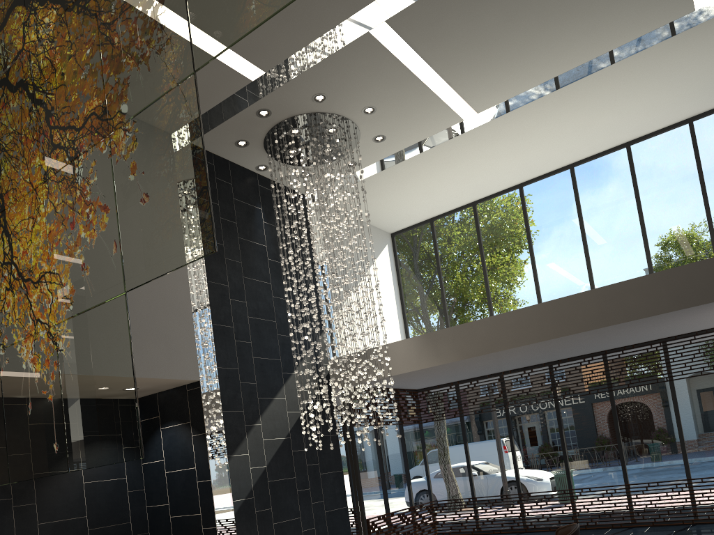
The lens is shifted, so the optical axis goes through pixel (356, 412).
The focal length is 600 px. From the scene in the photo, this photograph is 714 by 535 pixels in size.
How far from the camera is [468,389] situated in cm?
1093

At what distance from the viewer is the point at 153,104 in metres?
1.94

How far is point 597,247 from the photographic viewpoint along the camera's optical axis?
9637 millimetres

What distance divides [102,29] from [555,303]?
6.60 m

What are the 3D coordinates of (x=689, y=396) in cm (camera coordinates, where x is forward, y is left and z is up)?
(892, -493, 22)

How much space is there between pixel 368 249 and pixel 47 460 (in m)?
9.37

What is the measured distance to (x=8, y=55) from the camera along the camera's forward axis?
2479mm

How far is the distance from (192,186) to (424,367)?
7.14 meters

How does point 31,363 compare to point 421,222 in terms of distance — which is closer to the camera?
point 31,363

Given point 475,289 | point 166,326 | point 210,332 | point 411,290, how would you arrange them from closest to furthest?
point 166,326, point 210,332, point 475,289, point 411,290

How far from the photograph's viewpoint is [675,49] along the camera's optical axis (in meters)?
7.19

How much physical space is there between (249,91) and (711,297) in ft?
18.8

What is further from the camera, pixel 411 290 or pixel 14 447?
pixel 411 290

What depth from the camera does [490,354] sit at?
837cm

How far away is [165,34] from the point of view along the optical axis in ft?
6.26

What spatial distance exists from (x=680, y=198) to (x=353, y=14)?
5778mm

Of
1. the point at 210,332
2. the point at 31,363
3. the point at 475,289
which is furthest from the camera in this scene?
the point at 475,289

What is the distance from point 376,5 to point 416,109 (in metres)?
1.94

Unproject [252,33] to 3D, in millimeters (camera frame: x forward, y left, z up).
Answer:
(5999, 1040, 3782)

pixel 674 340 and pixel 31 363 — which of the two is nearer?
pixel 31 363

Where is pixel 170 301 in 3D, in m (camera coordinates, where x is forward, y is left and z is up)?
(7.08, 2.20, 1.30)

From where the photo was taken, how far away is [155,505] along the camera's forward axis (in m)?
7.75

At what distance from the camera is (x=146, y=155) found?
77.4 inches
